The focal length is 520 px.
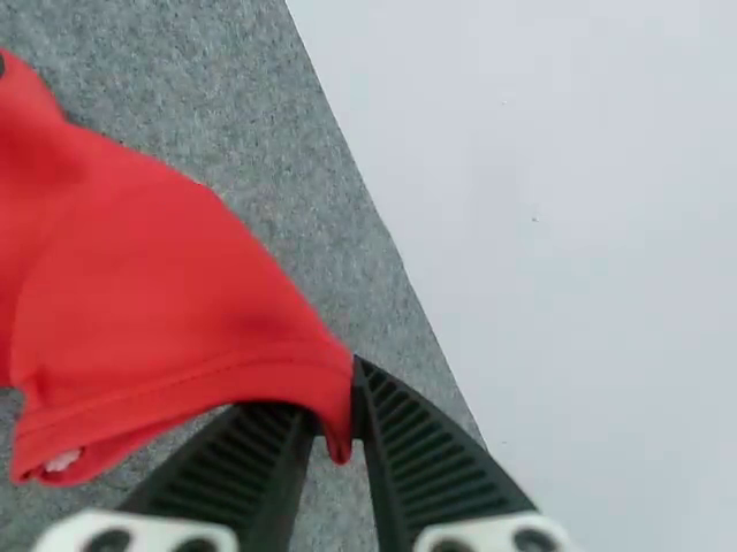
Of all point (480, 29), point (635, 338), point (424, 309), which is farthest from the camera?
point (424, 309)

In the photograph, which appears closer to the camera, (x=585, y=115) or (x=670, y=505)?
(x=585, y=115)

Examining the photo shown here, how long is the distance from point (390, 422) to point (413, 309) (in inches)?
13.63

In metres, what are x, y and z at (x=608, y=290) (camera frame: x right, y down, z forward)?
(0.154, 0.009, 0.349)

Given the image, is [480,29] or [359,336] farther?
[359,336]

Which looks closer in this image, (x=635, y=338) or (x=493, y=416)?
(x=635, y=338)

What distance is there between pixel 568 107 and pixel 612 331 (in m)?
0.160

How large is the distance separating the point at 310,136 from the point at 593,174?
193 millimetres

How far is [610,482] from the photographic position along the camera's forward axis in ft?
1.481

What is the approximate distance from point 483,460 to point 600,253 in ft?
0.920

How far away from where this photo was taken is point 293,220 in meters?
0.363

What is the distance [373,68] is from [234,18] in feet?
0.308

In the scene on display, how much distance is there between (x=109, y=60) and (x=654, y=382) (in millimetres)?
399

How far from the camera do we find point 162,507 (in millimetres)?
80

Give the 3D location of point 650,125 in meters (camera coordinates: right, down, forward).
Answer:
(0.149, -0.083, 0.287)

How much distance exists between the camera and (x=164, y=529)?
72 millimetres

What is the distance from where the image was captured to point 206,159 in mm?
319

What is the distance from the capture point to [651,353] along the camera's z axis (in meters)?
0.356

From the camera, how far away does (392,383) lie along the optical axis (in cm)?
11.9

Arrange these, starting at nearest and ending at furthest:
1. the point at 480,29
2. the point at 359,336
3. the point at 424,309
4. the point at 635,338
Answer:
the point at 480,29
the point at 635,338
the point at 359,336
the point at 424,309

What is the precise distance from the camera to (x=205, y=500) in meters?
0.083

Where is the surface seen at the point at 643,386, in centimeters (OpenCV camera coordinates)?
(19.0, 8.0, 37.6)

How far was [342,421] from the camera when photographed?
0.123 meters
